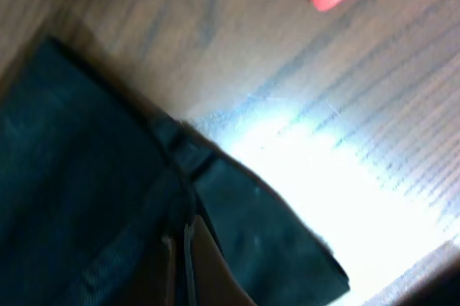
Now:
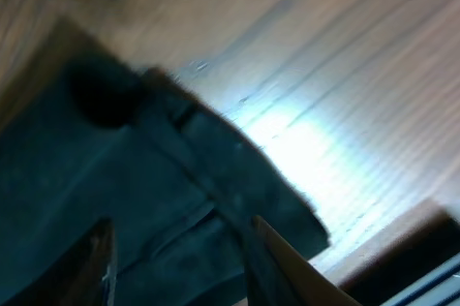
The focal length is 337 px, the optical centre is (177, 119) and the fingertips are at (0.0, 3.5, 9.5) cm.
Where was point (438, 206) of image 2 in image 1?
[458, 249]
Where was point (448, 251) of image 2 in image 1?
out of view
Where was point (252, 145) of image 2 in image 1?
[271, 189]
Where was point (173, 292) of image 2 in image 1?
out of view
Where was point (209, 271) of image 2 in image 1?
out of view
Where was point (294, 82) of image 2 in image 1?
[309, 130]
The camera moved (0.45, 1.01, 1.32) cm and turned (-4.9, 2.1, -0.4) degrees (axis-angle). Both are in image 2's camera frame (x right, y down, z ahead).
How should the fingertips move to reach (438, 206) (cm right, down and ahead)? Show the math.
Match in image 1: (458, 249)
Lens distortion: small
With the camera's turn undone = (458, 249) rotated by (4.9, -2.1, 0.4) degrees = (429, 215)
Disparity in x = 429 - 438 = -9 px, too small to triangulate
Depth by eye ≈ 19.7 cm
Right of the camera ≈ 15.5 cm
Down from the camera ≈ 5.1 cm
Offset = (right, down, depth) - fingertips = (15.5, 5.1, 19.7) - (0.0, 3.5, 9.5) = (15.5, 1.6, 10.2) cm
If I closed now, would that point be between the fingertips? no
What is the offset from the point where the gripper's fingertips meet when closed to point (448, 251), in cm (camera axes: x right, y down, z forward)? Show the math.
Match in image 1: out of view, so can't triangulate
Depth by eye ≈ 19.6 cm
Right of the camera ≈ 16.0 cm
Down from the camera ≈ 7.8 cm
Offset = (right, down, depth) - fingertips = (16.0, 7.8, 19.6) - (0.0, 3.5, 9.5) = (16.0, 4.3, 10.1) cm
If I closed now, would that point be between the fingertips? no
